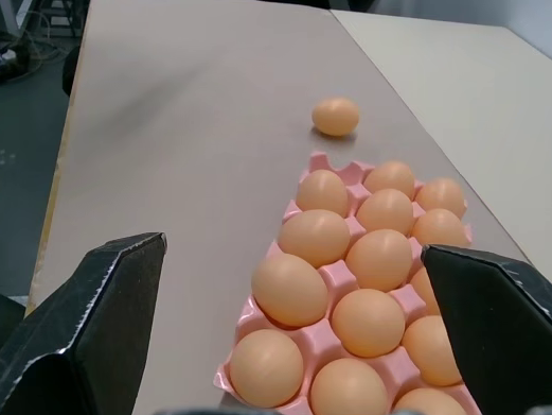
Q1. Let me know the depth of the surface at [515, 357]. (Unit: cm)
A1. I'd estimate 6.9 centimeters.

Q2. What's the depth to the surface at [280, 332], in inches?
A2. 9.0 inches from the camera.

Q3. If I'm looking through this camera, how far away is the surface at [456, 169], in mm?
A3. The camera is 443 millimeters from the surface at [456, 169].

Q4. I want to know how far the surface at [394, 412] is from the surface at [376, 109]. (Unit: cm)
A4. They're about 38.0 centimeters apart.

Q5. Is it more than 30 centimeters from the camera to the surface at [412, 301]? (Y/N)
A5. N

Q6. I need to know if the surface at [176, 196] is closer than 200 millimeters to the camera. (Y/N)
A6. N

